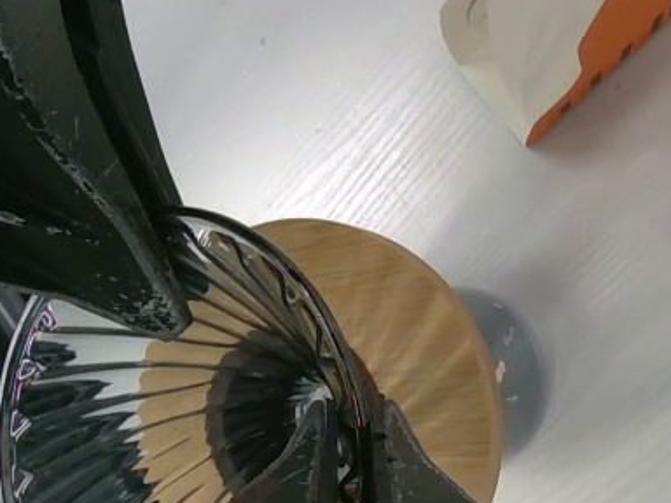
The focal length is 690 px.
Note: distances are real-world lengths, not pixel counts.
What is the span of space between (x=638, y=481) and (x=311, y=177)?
0.703ft

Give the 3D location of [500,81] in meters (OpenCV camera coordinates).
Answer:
(0.074, -0.076, 0.311)

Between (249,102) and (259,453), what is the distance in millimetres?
231

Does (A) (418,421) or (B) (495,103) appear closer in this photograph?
(A) (418,421)

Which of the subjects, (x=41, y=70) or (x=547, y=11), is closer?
(x=41, y=70)

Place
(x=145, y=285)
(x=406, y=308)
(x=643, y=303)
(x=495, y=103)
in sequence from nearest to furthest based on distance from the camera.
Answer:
(x=145, y=285), (x=406, y=308), (x=643, y=303), (x=495, y=103)

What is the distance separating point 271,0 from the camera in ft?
1.257

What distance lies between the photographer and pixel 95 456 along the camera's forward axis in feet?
0.647

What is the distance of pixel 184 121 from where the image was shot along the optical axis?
15.96 inches

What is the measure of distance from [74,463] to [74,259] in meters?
0.073

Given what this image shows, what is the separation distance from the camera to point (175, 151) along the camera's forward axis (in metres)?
0.407

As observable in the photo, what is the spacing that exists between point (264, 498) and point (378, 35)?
0.983ft

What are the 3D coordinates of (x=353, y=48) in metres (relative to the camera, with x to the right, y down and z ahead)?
(0.010, -0.102, 0.357)

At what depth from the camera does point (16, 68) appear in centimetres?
11.0

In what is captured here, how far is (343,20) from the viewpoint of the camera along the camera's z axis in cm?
36.1

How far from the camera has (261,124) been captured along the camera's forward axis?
0.381 metres

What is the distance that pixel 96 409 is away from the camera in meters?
0.199
